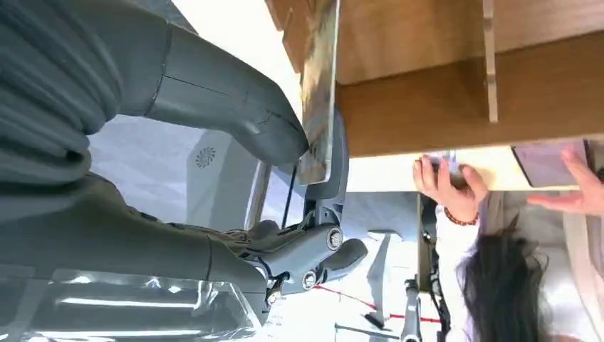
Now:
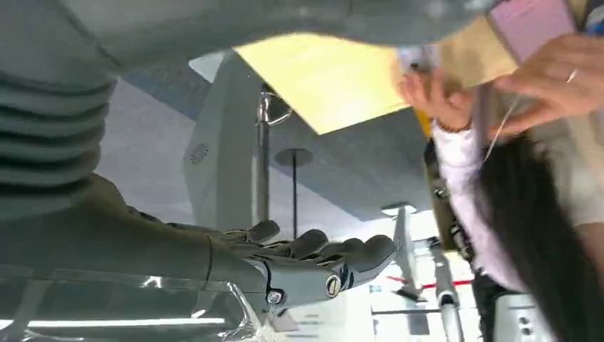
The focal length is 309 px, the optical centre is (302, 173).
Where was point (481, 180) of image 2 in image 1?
[470, 267]
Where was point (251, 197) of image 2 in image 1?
[246, 209]
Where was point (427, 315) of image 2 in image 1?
[388, 340]
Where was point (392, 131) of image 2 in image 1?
hidden
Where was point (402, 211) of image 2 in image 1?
[387, 238]
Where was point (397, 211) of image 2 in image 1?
[382, 236]
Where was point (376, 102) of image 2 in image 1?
[389, 181]
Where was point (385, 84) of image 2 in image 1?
[401, 171]
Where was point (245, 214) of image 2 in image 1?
[237, 225]
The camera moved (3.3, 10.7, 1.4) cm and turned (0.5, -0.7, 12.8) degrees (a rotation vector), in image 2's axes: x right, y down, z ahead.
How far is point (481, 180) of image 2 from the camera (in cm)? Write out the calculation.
In image 1: (470, 267)
Lens distortion: small
Corrected for the turn = (470, 267) rotated by (-0.5, 0.7, -12.8) degrees = (492, 230)
Parallax in y = 230 − 180 = 50 px
Pixels from centre = 230 − 173 = 57 px
Depth = (focal length × move down − pixels from centre × move ahead) ÷ parallax = (309 × 10.7 − 57 × 1.4) ÷ 50 = (3306.3 − 79.8) ÷ 50 = 3226.5 ÷ 50 = 64.5 cm
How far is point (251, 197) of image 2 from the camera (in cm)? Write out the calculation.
In image 1: (246, 209)
Lens distortion: small
Corrected for the turn = (246, 209) rotated by (-0.5, 0.7, -12.8) degrees = (259, 223)
Parallax in y = 223 − 197 = 26 px
Pixels from centre = 223 − 173 = 50 px
Depth = (focal length × move down − pixels from centre × move ahead) ÷ parallax = (309 × 10.7 − 50 × 1.4) ÷ 26 = (3306.3 − 70) ÷ 26 = 3236.3 ÷ 26 = 124.5 cm
